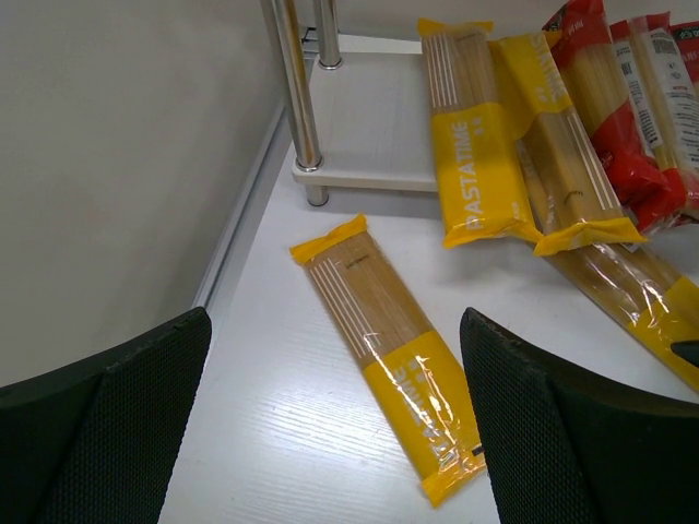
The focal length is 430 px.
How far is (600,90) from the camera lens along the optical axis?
1.359 feet

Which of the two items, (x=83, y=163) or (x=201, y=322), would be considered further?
(x=83, y=163)

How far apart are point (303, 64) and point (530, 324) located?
32.2 centimetres

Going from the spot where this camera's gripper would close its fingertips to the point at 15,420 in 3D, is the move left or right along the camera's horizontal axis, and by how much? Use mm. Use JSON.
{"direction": "left", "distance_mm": 44}

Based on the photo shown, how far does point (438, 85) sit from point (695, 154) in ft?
0.81

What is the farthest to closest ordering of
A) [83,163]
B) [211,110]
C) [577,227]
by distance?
[211,110] → [577,227] → [83,163]

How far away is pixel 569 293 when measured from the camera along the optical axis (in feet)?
1.45

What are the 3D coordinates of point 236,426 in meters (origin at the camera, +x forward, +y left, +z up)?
(0.397, 0.105, -0.149)

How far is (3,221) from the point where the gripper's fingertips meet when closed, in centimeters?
24.5

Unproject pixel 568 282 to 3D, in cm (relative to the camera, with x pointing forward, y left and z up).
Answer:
(44.7, -23.0, -1.7)

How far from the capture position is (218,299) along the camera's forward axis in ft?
1.55

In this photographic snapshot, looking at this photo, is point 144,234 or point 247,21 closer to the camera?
point 144,234

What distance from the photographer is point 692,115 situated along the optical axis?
40.0 cm

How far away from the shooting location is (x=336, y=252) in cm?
44.8

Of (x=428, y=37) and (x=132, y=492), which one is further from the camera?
(x=428, y=37)

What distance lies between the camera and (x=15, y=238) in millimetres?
277

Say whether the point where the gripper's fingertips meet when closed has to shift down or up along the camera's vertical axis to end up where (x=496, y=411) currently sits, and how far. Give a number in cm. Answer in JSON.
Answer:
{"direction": "down", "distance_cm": 2.0}

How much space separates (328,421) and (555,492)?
0.34 metres

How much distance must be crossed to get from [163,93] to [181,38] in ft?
0.19

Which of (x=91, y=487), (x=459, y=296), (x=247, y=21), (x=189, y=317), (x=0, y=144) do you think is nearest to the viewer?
(x=91, y=487)

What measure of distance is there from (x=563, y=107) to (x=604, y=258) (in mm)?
154

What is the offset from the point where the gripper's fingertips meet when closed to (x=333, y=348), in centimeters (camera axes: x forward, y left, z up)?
(27.7, 1.0, -6.5)

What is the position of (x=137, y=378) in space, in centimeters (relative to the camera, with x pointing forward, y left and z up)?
(9.9, 5.0, -2.6)

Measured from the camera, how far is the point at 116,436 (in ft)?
0.30

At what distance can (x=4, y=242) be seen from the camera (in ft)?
0.89

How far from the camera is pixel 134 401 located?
98 millimetres

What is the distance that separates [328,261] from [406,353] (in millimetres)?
124
